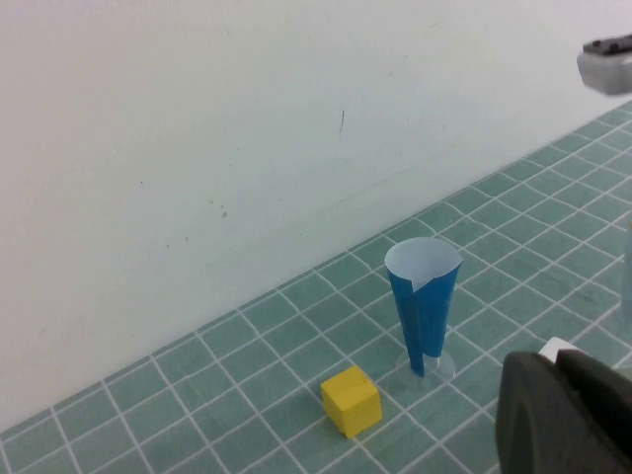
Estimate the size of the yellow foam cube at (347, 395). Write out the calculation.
Actual size ≈ 4.9 cm
Edges: (336, 375), (366, 426)
Size in the image = √((366 − 336)² + (426 − 375)²) = 59 px
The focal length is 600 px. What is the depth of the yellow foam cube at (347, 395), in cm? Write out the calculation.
Depth = focal length × actual size ÷ size in the image = 600 × 4.9 ÷ 59 = 49.8 cm
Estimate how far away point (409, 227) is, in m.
0.755
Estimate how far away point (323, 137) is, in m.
0.638
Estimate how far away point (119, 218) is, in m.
0.543
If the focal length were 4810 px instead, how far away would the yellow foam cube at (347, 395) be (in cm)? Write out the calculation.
Depth = focal length × actual size ÷ size in the image = 4810 × 4.9 ÷ 59 = 399.5 cm
